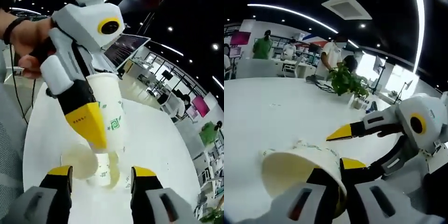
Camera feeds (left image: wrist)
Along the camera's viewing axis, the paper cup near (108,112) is 4.0 inches out.
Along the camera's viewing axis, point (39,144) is 8.0 inches out.
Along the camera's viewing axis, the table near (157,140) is 20.3 inches out.
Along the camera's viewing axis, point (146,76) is 180.4 inches out.
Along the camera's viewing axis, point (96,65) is 16.3 inches out.
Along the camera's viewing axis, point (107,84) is 4.0 inches out.
